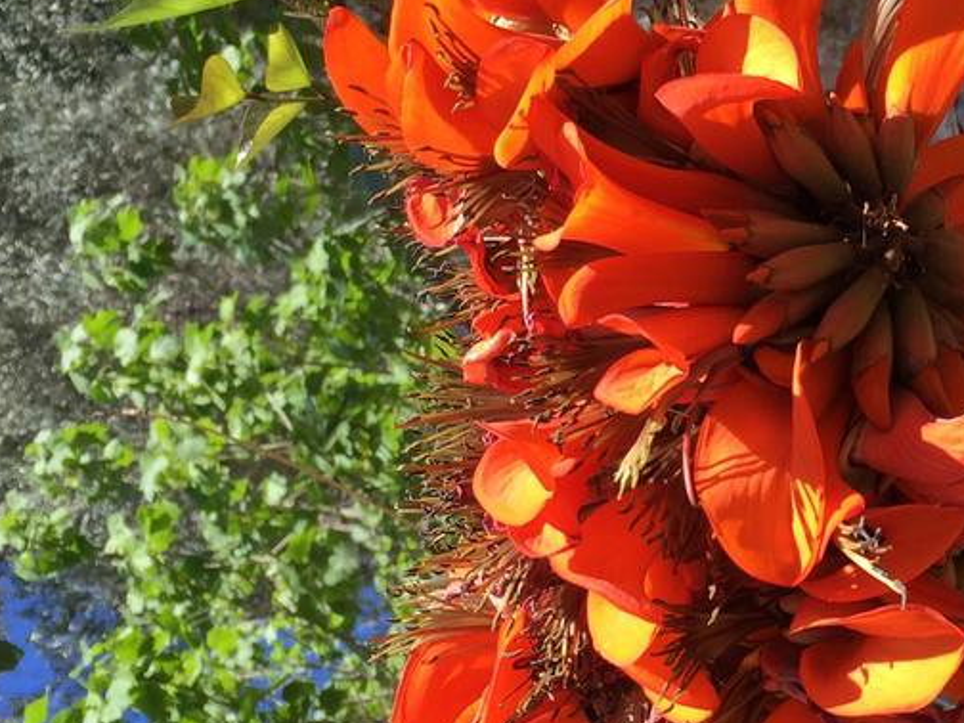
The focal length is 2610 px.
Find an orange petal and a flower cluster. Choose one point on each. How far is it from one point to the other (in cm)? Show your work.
Orange petal: at (764, 481), depth ≈ 48.1 cm
Flower cluster: at (718, 393), depth ≈ 49.5 cm
Gap across the image ≈ 1.8 cm
Depth gap = 49.5 − 48.1 = 1.4 cm
Total distance = √(gap across the image² + depth gap²) = √(1.8² + 1.4²) = 2.3 cm
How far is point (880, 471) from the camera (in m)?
0.498
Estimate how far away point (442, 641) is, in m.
0.553
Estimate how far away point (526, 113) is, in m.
0.490
